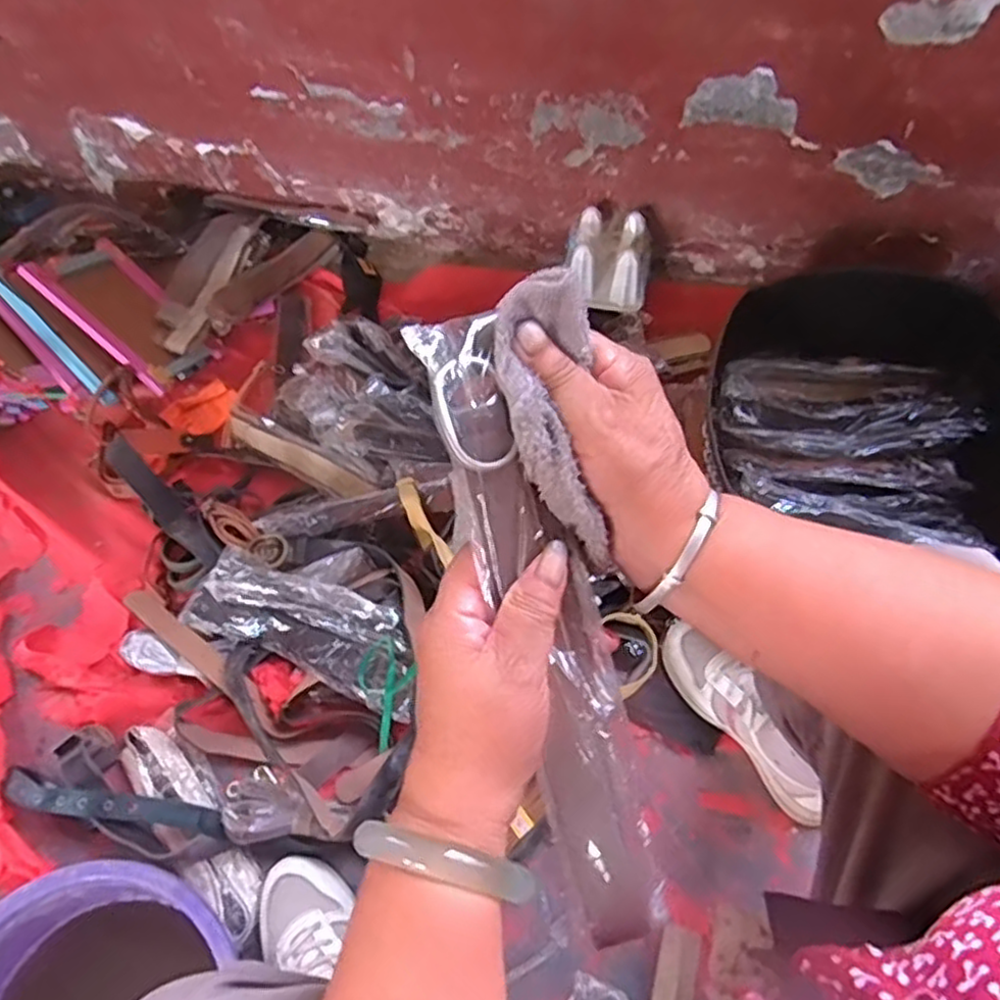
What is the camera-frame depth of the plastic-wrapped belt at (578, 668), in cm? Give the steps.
Edge pixels: (449, 322), (643, 935)
True size parallel to the image plane ≈ 27.7 cm
Apparent size = sqrt((643 - 449)^2 + (935 - 322)^2) = 643 px
Focal length ≈ 710 px
Depth = focal length * true size / apparent size = 710 * 27.7 / 643 = 30.6 cm
